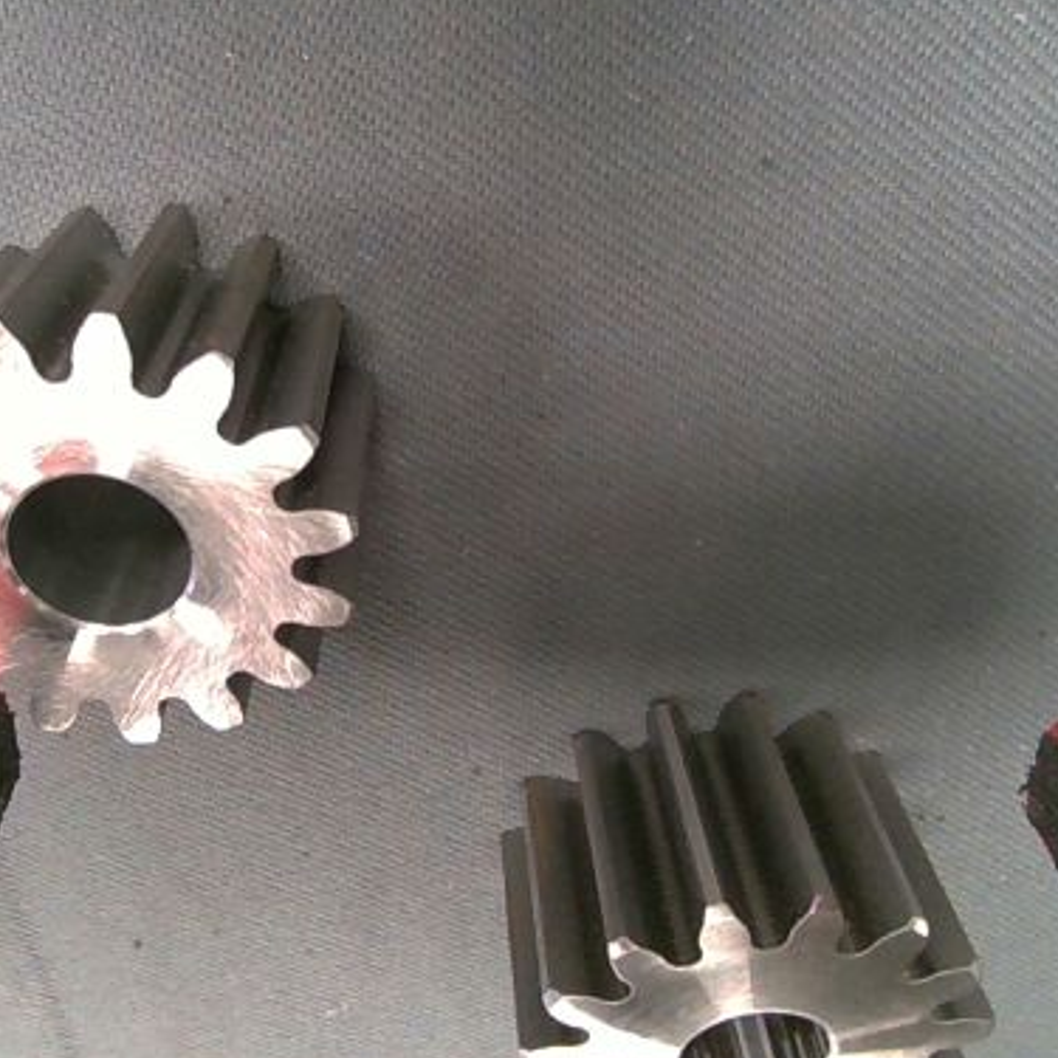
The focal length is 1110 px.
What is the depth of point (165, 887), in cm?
14.2
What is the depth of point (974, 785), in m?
0.133
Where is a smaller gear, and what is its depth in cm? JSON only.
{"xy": [749, 960], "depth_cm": 10.0}
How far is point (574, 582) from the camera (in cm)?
11.9
